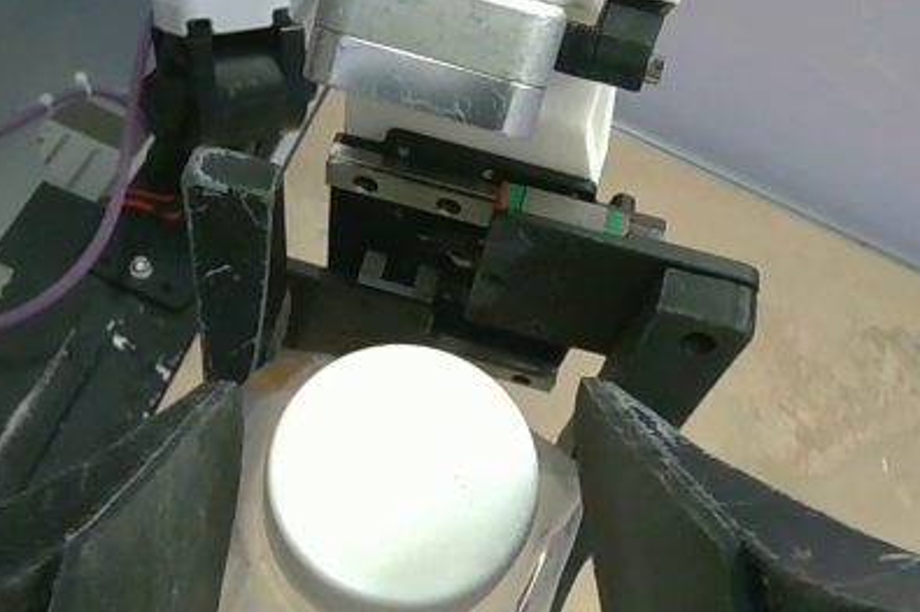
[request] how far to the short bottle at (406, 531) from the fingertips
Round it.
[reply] Approximately 1 in.
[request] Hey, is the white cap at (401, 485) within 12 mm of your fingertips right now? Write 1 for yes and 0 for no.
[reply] 0
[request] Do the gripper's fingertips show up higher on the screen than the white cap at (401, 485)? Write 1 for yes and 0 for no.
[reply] 1.
